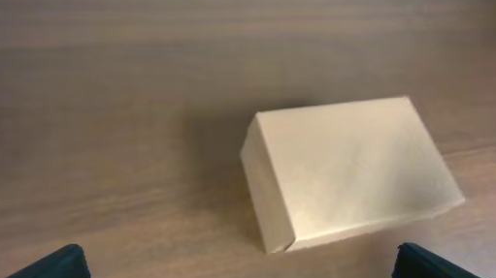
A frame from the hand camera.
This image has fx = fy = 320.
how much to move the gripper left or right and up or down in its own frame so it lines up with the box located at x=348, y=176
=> Move 10.3 cm to the right and 9.0 cm down.
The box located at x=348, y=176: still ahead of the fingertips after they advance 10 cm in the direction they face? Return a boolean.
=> true
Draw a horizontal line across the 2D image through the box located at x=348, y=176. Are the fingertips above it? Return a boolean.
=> False.
